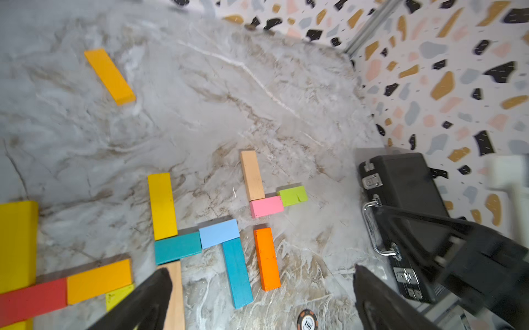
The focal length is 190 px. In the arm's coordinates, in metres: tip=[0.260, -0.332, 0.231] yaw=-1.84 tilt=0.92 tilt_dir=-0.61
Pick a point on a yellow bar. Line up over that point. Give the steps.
Yellow bar: at (161, 206)
Where the gripper would land: (202, 258)
Gap right in the image ≈ -0.067 m
Gap up in the image ≈ 0.068 m
Image right, in the arm's axes = (cos(yaw), sin(yaw)) = (cos(-1.84), sin(-1.84)) = (-0.266, -0.964)
Image up, in the arm's axes = (-sin(yaw), cos(yaw)) = (0.964, -0.266)
Move = gap right × image right + gap up × image up = -0.067 × (-0.266, -0.964) + 0.068 × (0.964, -0.266) = (0.083, 0.046) m
Goal = tip + move = (0.260, -0.332) + (0.083, 0.046) = (0.343, -0.286) m
Length of the move = √(0.083² + 0.046²) = 0.095 m
Lined up already (within 0.02 m)? 0.095 ≥ 0.02, so no
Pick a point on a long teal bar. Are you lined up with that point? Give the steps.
Long teal bar: at (237, 272)
Where the gripper would land: (202, 258)
Gap right in the image ≈ 0.053 m
Gap up in the image ≈ -0.018 m
Image right, in the arm's axes = (cos(yaw), sin(yaw)) = (cos(-1.84), sin(-1.84)) = (-0.266, -0.964)
Image up, in the arm's axes = (-sin(yaw), cos(yaw)) = (0.964, -0.266)
Move = gap right × image right + gap up × image up = 0.053 × (-0.266, -0.964) + (-0.018) × (0.964, -0.266) = (-0.031, -0.046) m
Goal = tip + move = (0.260, -0.332) + (-0.031, -0.046) = (0.229, -0.378) m
Length of the move = √((-0.031)² + (-0.046)²) = 0.055 m
Lined up (within 0.02 m)? 0.055 ≥ 0.02, so no
